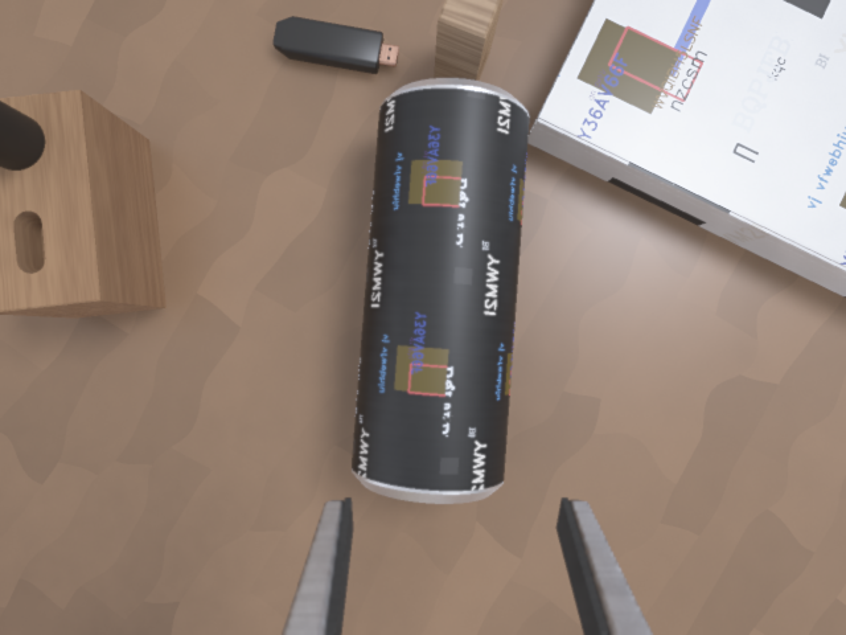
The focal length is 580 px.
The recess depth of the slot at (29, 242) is 0.5 inches.
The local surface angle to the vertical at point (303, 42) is 89°.
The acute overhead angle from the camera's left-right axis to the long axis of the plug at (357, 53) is 10°.
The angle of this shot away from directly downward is 2°.
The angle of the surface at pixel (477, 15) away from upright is 90°.
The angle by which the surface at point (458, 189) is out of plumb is 86°.
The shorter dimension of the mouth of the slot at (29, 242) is 0.4 inches.
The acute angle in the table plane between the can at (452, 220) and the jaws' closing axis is 86°.
